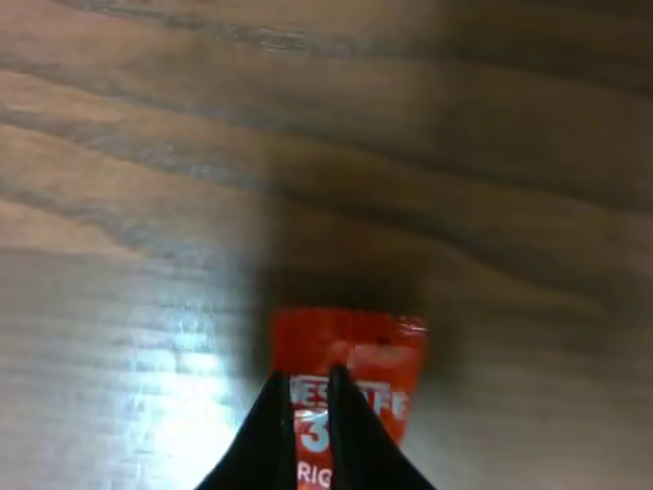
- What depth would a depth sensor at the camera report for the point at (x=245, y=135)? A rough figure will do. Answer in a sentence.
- It's 10 cm away.
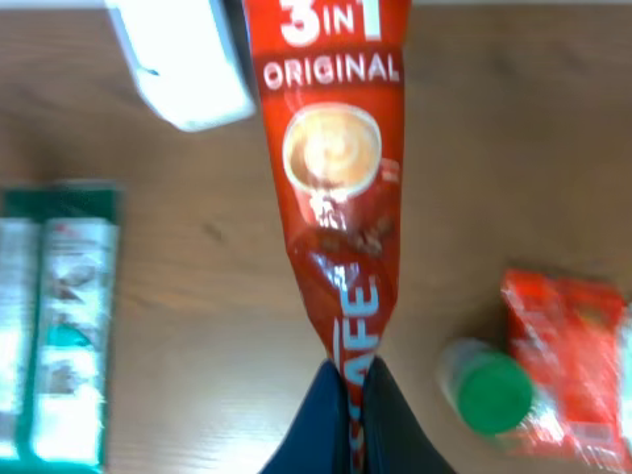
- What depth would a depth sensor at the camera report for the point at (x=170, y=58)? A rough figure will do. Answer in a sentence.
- It's 41 cm away.
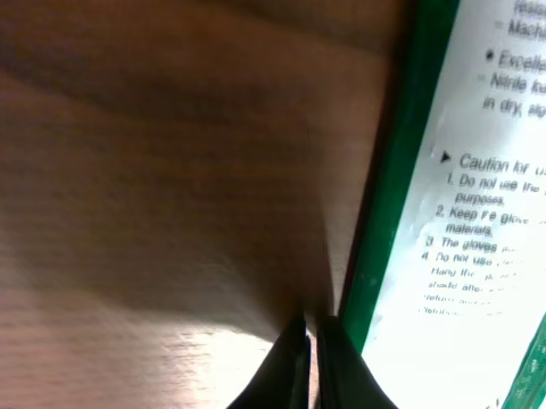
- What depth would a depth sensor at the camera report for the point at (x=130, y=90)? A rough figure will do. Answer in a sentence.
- It's 6 cm away.
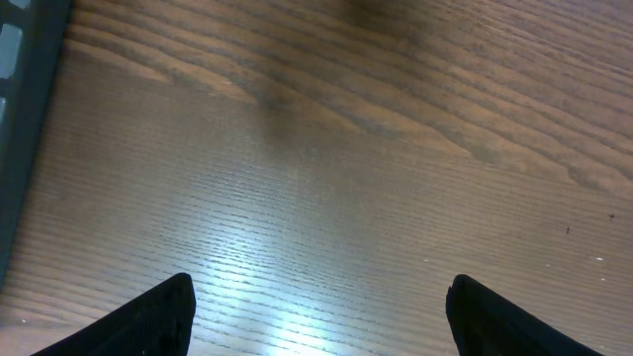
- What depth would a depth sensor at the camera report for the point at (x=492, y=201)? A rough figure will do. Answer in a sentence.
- It's 24 cm away.
